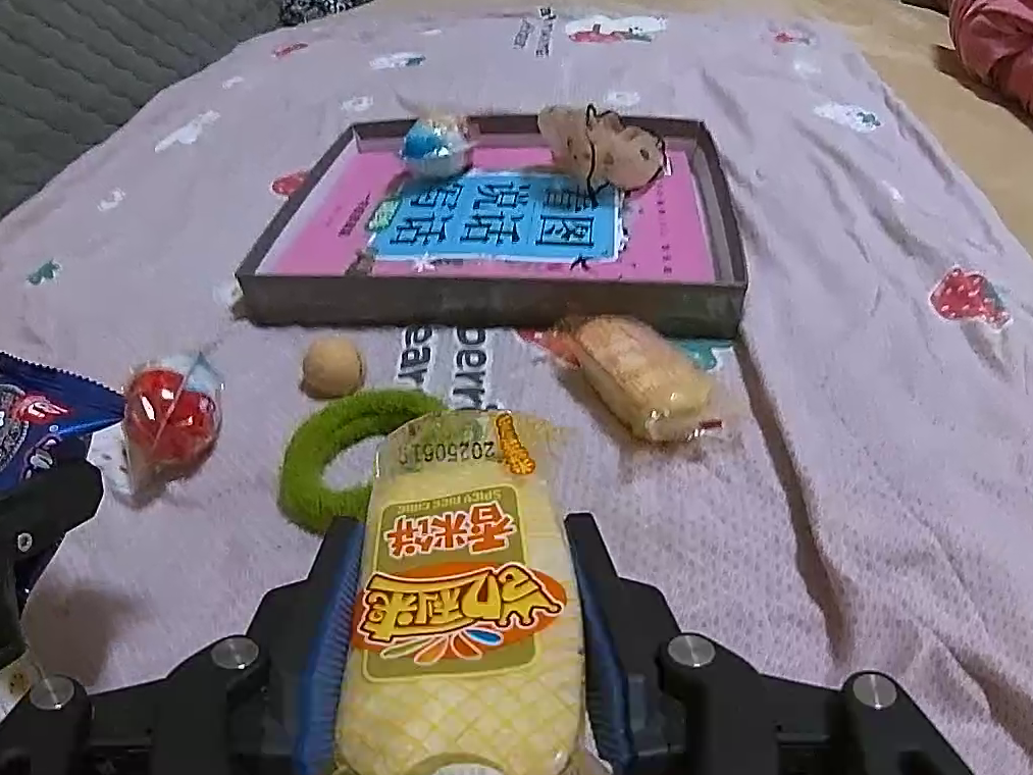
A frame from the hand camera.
### Starting a slow downward pan at the top of the picture, which would a viewer see before the other: the walnut or the blue ball seen at (436, 144)?
the blue ball

### Which half of the picture would contain the walnut, right or left, after a flip that keeps the top and bottom edges where they are?
right

### Suppose a robot drags the red wrapped ball seen at (171, 419) a little to the left. Relative to the image, is that away from the centre or toward the centre?
away from the centre

### Reading the picture like a line of English text, which of the wrapped biscuit or the red wrapped ball seen at (171, 419) would you reach first?
the red wrapped ball

### Would the walnut have to move rightward in the picture to reach its centre?
yes

### Trimming the picture from its left side, which would disappear sooner: the tan plush or the blue ball seen at (436, 144)?
the blue ball

